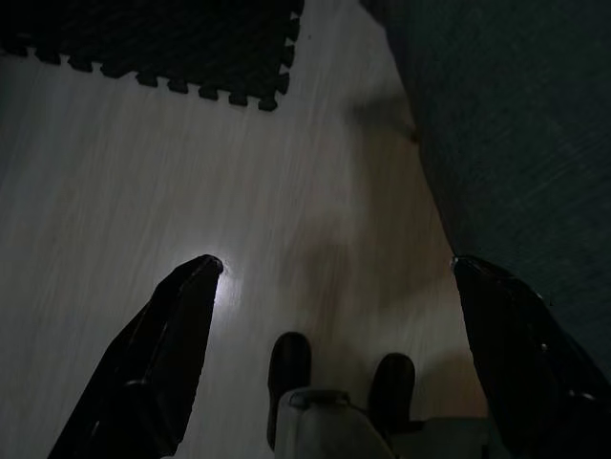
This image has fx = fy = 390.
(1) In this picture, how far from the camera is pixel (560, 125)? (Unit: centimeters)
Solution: Its depth is about 18.2cm.
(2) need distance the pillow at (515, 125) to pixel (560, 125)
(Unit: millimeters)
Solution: I'd say 20mm.
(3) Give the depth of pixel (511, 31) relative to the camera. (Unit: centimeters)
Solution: About 20.2cm.
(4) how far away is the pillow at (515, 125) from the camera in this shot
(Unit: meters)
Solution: It's roughly 0.196m from the lens.
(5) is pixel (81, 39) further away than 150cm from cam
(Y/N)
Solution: N
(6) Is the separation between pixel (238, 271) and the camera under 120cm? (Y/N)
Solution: Y
